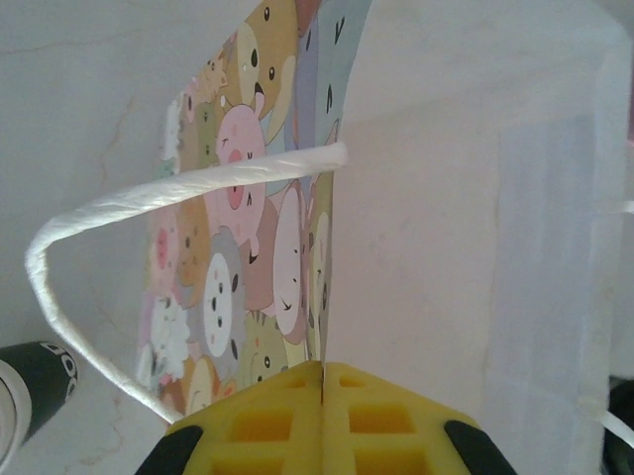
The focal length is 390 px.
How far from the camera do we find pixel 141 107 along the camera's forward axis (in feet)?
1.232

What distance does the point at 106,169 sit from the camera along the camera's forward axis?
0.368 meters

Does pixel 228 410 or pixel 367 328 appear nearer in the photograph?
pixel 228 410

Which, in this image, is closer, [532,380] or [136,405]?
[136,405]

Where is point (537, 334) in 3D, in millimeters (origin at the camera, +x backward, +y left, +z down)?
(-425, -242, 108)

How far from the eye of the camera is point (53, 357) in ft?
1.046

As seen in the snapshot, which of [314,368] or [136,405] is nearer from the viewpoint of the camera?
[314,368]

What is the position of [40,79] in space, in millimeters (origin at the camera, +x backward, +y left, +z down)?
(-366, 264, -150)

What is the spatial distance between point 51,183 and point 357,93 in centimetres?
31.1

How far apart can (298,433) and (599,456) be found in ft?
1.667

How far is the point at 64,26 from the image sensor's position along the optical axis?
0.372 metres

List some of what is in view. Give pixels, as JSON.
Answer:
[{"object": "cartoon-printed bag", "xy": [258, 257]}]

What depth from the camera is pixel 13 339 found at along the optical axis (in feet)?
1.147

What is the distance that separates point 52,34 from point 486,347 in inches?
21.29

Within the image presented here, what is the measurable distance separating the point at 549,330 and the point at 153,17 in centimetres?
53.0

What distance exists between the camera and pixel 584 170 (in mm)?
436

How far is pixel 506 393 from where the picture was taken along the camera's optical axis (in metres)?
0.418

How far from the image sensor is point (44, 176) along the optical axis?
0.361m
